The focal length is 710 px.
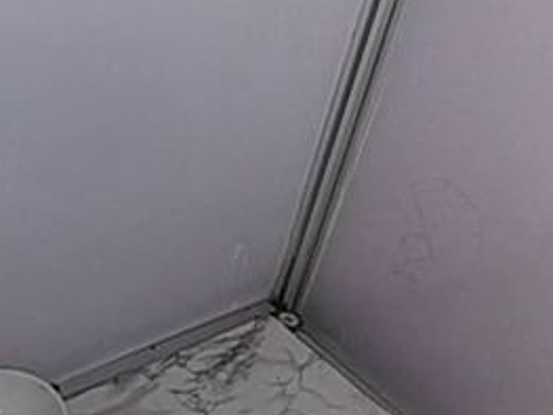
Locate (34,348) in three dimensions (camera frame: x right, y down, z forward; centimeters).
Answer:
(-23.6, 13.3, 65.5)

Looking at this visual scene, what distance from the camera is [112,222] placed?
652 millimetres

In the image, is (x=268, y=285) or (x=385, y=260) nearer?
(x=385, y=260)

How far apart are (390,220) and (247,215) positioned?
166 millimetres

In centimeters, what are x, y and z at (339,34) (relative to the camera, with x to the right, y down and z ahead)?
(6.8, -18.7, 75.4)

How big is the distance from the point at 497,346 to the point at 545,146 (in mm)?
228

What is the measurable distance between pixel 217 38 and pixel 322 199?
11.37 inches

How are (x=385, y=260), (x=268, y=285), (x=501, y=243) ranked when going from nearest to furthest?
(x=501, y=243)
(x=385, y=260)
(x=268, y=285)

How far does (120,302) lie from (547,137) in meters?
0.461

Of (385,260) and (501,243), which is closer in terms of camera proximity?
(501,243)

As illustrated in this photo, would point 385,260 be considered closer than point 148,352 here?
No

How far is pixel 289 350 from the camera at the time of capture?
0.828m

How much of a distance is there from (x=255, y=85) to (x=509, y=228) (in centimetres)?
29.8

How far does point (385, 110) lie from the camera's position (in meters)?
0.798

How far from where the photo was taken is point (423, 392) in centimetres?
83.0

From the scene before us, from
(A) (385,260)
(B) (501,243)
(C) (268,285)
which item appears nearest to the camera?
(B) (501,243)

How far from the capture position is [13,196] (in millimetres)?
554

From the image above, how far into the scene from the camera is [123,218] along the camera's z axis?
2.168ft

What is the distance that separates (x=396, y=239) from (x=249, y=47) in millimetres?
293

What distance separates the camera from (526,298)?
2.336 ft

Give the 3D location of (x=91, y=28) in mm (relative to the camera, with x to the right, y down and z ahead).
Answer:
(-142, -141, 532)

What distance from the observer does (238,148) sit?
2.405 ft

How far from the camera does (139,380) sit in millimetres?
725
